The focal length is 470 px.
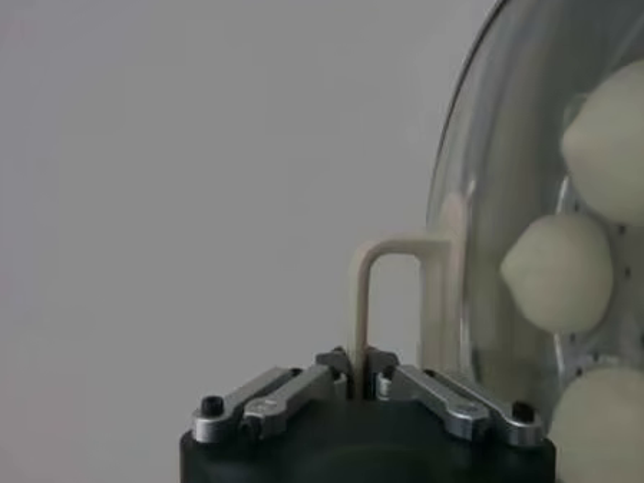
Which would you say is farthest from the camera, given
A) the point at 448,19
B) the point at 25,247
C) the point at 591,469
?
the point at 25,247

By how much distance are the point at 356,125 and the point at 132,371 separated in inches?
14.40

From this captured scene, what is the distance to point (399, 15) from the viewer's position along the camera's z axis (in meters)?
0.481

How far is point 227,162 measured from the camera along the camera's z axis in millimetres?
506

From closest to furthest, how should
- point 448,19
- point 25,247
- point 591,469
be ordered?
1. point 591,469
2. point 448,19
3. point 25,247

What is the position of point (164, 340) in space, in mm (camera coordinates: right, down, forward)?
(-174, 109, 527)

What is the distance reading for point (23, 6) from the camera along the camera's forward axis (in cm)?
49.1

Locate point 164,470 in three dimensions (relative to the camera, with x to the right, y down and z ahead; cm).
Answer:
(-17.9, 26.0, 53.9)

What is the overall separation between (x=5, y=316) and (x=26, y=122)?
0.213m

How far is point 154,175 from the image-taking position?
0.510m

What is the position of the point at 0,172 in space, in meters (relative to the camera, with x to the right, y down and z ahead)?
(-0.344, -0.074, 0.512)

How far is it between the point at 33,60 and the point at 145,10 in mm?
128

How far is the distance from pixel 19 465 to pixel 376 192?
51.0 cm

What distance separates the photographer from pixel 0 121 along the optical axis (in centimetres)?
50.5

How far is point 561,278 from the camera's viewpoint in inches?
9.45

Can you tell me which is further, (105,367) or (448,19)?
(105,367)

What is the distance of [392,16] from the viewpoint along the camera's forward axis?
18.97 inches

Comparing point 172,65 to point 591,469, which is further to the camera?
point 172,65

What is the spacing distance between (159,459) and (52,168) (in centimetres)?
34.2

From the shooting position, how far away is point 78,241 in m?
0.518

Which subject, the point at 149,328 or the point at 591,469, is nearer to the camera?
the point at 591,469

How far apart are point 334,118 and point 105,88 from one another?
0.802 feet

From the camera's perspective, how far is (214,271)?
0.519 meters
